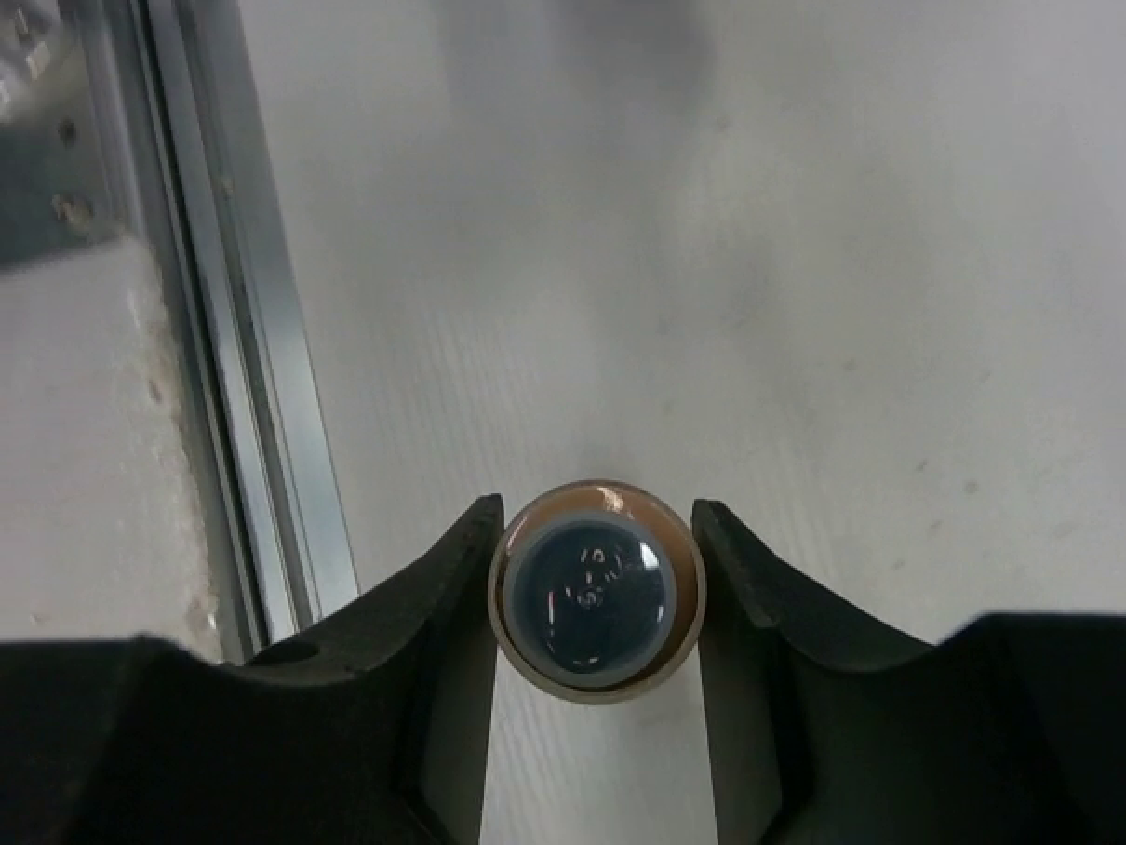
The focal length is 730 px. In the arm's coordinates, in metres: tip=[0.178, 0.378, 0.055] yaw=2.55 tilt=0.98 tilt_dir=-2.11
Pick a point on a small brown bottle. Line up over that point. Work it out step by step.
Small brown bottle: pixel (596, 594)
Where the gripper would land: (594, 518)
Gap right in the picture ~ 0.004 m
Gap up in the picture ~ -0.011 m
Picture right, in the arm's axes = (cos(yaw), sin(yaw)) = (cos(2.55), sin(2.55)) = (-0.830, 0.558)
Picture up, in the arm's axes = (-sin(yaw), cos(yaw)) = (-0.558, -0.830)
Move = gap right * picture right + gap up * picture up = 0.004 * (-0.830, 0.558) + (-0.011) * (-0.558, -0.830) = (0.003, 0.011) m
Goal = tip + move = (0.178, 0.378) + (0.003, 0.011) = (0.181, 0.389) m
Distance to move = sqrt(0.003**2 + 0.011**2) = 0.011 m
Lined up before moving (within 0.02 m)? 0.011 < 0.02, so yes
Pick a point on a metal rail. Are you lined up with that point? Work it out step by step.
Metal rail: pixel (226, 324)
Where the gripper would land: (594, 518)
Gap right in the picture ~ -0.126 m
Gap up in the picture ~ 0.061 m
Picture right, in the arm's axes = (cos(yaw), sin(yaw)) = (cos(2.55), sin(2.55)) = (-0.830, 0.558)
Picture up, in the arm's axes = (-sin(yaw), cos(yaw)) = (-0.558, -0.830)
Move = gap right * picture right + gap up * picture up = -0.126 * (-0.830, 0.558) + 0.061 * (-0.558, -0.830) = (0.071, -0.121) m
Goal = tip + move = (0.178, 0.378) + (0.071, -0.121) = (0.249, 0.257) m
Distance to move = sqrt(0.071**2 + (-0.121)**2) = 0.140 m
Lined up (within 0.02 m)? 0.140 >= 0.02, so no
